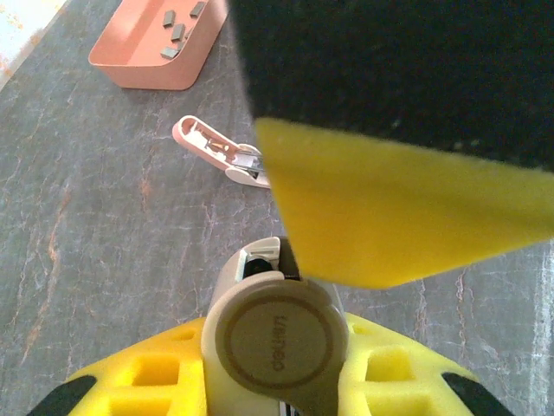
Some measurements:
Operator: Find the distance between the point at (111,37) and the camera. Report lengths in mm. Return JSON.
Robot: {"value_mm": 415}
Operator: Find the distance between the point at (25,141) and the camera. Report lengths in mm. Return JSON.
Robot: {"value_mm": 431}
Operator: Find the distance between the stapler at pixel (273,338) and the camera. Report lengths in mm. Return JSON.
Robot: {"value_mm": 63}
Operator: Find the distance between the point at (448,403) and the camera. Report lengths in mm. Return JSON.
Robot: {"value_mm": 54}
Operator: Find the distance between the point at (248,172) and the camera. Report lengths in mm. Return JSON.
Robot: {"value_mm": 293}
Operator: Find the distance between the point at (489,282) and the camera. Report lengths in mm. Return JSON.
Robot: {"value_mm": 226}
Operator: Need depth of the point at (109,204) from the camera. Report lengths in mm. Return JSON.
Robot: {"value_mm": 347}
